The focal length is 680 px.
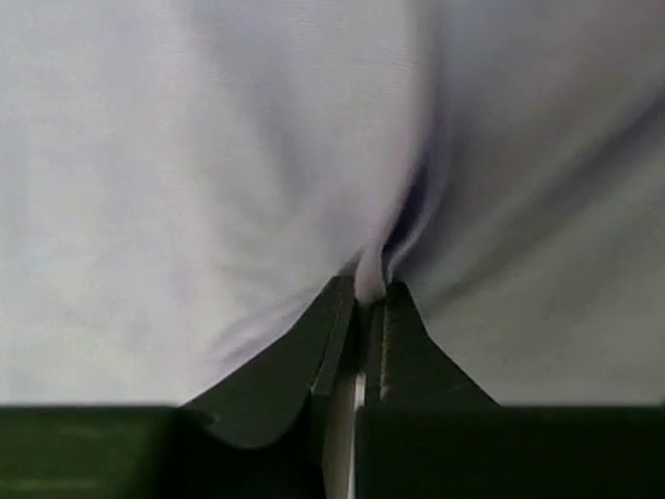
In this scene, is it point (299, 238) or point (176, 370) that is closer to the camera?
point (299, 238)

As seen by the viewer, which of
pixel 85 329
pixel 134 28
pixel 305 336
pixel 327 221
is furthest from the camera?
pixel 85 329

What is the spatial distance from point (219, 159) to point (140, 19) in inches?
1.34

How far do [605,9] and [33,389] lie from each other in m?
0.19

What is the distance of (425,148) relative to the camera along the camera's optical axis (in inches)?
5.56

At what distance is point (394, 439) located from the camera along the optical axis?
0.114 feet

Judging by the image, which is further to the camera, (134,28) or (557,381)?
(557,381)

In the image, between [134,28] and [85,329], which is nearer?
[134,28]

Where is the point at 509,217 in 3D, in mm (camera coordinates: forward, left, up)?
(148, -40, 7)

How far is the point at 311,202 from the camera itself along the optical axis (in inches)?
6.21

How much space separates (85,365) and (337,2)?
134 millimetres

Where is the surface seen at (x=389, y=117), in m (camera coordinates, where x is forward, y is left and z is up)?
(0.139, -0.012, 0.028)

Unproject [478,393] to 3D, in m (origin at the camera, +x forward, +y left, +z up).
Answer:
(0.085, -0.019, -0.018)

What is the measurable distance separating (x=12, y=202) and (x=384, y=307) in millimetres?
101

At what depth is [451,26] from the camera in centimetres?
12.3

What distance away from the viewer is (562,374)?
0.17 m

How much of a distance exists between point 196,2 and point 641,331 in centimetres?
12.6

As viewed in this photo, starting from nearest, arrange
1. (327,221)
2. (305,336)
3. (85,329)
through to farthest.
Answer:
(305,336)
(327,221)
(85,329)

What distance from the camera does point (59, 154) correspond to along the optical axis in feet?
0.53

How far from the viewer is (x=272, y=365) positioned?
0.317 feet

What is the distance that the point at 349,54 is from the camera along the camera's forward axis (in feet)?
0.43

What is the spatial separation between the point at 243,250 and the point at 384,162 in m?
0.05

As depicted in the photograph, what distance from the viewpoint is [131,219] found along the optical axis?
17.0 centimetres
